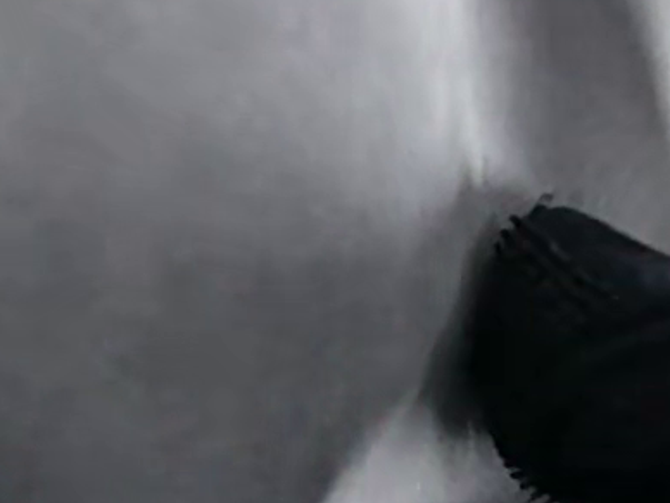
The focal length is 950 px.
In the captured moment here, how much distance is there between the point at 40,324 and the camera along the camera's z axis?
0.253 ft

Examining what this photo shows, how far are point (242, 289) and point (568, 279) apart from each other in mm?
32

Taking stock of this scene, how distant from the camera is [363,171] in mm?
92

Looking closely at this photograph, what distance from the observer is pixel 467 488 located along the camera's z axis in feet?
0.312

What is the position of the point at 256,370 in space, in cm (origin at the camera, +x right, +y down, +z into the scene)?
(-0.7, 1.1, 8.4)

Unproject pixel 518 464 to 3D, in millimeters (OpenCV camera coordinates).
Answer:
(18, 21, 90)

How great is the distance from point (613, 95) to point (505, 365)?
0.043 meters

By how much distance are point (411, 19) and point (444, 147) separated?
1.3cm

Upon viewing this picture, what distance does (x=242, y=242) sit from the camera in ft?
0.281

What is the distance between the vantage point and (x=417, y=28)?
0.317ft

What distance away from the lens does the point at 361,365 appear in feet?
0.293

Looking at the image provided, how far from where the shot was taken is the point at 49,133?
0.261 ft

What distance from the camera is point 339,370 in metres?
0.088

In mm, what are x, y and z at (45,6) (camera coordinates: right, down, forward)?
(-23, -19, 81)

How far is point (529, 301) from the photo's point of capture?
0.093m
